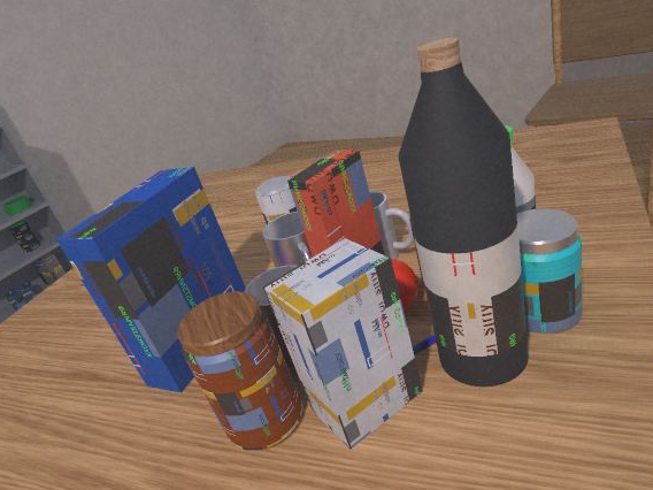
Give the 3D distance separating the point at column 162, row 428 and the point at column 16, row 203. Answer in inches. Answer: 79.8 inches
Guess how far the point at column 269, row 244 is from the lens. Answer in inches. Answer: 27.0 inches
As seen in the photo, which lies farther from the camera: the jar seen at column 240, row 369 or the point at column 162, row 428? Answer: the point at column 162, row 428
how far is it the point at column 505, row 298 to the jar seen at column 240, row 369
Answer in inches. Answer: 9.4 inches
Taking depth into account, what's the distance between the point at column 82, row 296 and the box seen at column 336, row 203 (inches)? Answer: 22.7 inches
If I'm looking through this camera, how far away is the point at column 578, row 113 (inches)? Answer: 66.7 inches
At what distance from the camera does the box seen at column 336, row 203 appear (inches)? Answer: 22.7 inches
